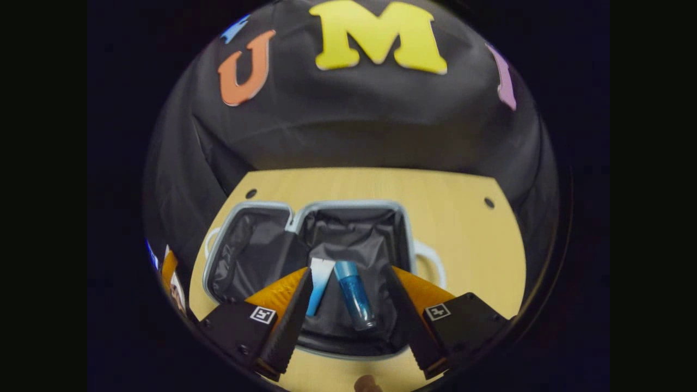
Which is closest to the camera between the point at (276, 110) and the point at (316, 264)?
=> The point at (316, 264)
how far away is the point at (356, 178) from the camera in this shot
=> 58.1 centimeters
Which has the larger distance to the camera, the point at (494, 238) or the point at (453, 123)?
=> The point at (453, 123)
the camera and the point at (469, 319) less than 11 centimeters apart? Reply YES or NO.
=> YES
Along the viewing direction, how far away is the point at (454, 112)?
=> 41.2 centimeters
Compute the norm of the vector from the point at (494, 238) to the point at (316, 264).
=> 46.9 centimeters
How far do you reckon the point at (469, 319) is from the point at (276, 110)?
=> 61.4 centimeters
